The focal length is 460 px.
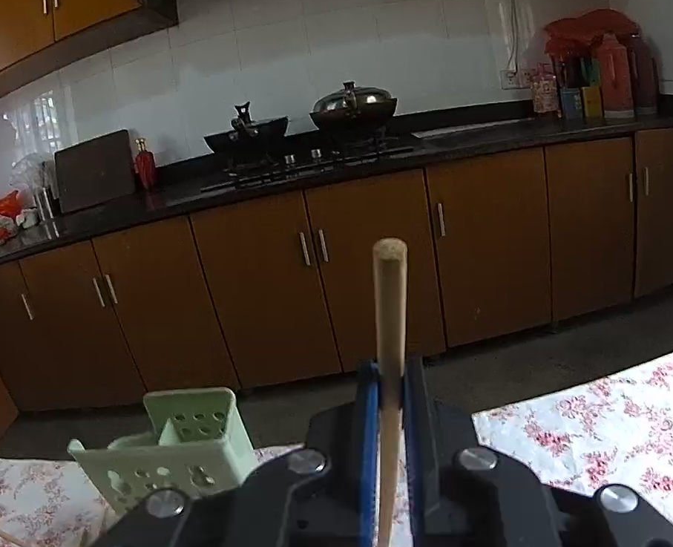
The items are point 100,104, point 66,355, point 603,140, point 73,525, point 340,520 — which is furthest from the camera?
point 100,104

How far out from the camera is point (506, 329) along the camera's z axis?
155.6 centimetres

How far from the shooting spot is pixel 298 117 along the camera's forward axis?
1.817 m

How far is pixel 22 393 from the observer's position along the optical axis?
5.282ft

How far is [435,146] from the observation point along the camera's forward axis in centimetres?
143.6

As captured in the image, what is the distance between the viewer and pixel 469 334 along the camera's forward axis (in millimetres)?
1555

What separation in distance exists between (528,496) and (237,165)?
1637mm

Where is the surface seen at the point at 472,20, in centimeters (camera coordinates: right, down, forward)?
(55.9, -109.3, 168.5)

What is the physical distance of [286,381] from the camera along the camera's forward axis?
5.235 feet

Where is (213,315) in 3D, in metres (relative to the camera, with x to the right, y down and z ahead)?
(-0.415, 0.139, 1.492)

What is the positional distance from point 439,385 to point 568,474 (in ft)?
3.842

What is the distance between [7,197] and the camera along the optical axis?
5.880 feet

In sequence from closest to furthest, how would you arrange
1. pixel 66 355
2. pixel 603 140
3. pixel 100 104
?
1. pixel 603 140
2. pixel 66 355
3. pixel 100 104

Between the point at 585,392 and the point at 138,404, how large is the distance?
1.685 metres

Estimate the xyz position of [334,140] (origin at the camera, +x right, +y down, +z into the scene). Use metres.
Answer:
(-0.014, -0.474, 1.588)

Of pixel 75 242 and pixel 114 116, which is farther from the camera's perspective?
pixel 114 116

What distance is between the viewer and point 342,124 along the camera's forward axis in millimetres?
1502

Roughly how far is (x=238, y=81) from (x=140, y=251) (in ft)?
2.748

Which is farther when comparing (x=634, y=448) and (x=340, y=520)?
(x=634, y=448)

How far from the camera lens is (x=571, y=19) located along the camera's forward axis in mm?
1585

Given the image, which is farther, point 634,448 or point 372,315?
point 372,315

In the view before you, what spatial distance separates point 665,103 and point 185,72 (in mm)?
2047

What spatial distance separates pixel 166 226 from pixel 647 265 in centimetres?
175.1
